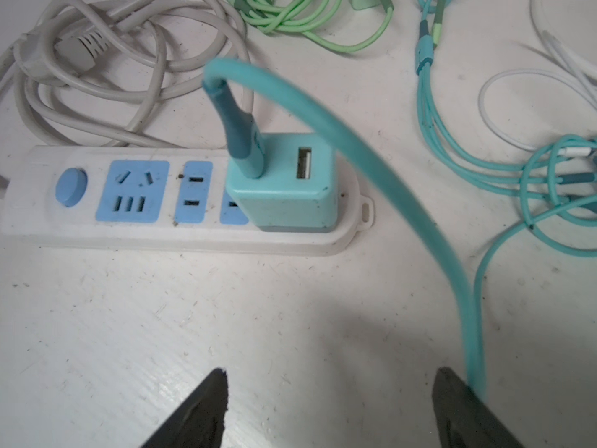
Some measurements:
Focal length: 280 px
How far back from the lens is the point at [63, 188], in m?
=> about 0.165 m
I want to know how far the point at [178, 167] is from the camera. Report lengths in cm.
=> about 16.4 cm
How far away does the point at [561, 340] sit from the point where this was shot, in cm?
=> about 13.6 cm
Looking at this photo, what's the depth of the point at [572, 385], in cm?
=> about 13.0 cm
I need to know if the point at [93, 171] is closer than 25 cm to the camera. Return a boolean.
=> true
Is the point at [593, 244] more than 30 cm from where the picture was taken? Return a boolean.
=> false
